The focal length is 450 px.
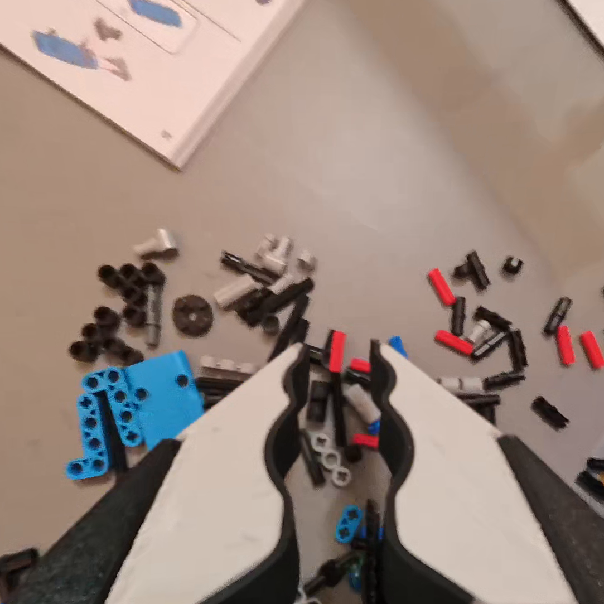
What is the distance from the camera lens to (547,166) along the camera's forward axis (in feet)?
0.653

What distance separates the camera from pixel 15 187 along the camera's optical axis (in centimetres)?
20.2

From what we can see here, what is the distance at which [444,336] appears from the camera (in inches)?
7.08

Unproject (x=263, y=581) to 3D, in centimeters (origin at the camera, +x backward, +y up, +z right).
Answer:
(-6.2, -4.3, -0.6)

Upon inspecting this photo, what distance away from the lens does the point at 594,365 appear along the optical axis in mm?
176

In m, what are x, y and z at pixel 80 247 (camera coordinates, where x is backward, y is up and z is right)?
(-0.196, 0.018, -0.086)

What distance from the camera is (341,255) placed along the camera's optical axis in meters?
0.193

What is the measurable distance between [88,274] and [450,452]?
162 millimetres

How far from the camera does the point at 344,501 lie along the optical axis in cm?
17.0

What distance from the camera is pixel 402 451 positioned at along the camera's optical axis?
92 millimetres

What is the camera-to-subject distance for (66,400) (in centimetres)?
18.2

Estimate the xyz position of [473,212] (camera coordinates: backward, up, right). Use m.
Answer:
(-0.196, 0.035, 0.074)

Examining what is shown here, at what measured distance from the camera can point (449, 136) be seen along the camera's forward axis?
203 mm

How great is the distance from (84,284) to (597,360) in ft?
0.692
